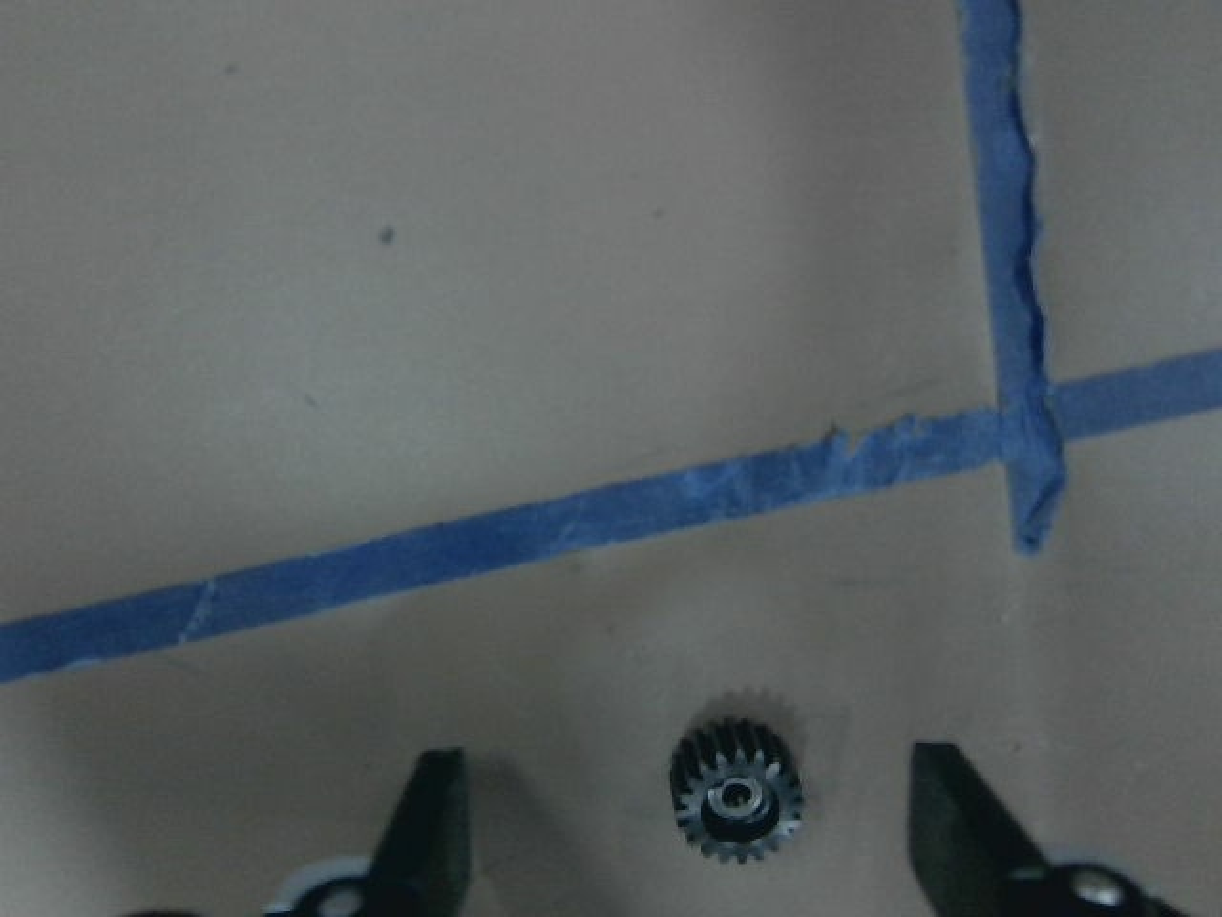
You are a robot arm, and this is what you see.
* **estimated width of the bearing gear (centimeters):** 2.2
